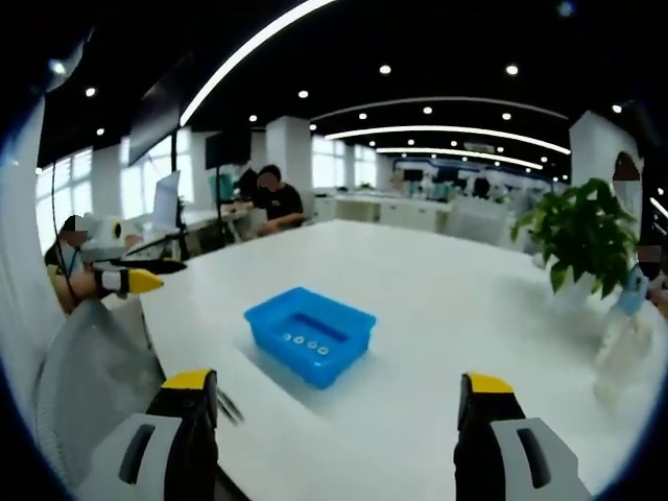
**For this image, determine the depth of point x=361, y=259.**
70.0 cm

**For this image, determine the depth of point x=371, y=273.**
59.5 cm

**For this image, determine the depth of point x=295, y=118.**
334.4 cm

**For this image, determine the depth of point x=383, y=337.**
34.6 cm

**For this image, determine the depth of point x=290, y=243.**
88.7 cm

